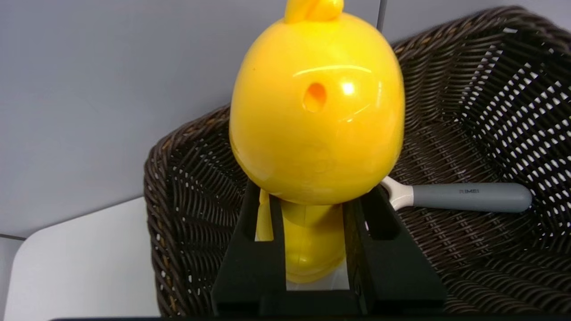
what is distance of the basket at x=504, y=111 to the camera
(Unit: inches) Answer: 9.2
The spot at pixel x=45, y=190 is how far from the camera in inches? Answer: 10.3
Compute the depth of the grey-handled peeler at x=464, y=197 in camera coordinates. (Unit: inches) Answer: 9.0
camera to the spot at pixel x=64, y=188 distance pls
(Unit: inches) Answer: 10.5
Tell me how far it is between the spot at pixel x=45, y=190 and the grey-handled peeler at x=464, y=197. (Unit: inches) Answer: 14.3
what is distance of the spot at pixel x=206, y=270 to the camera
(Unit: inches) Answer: 7.6
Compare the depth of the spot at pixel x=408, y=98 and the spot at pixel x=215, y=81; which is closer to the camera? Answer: spot at pixel x=215, y=81
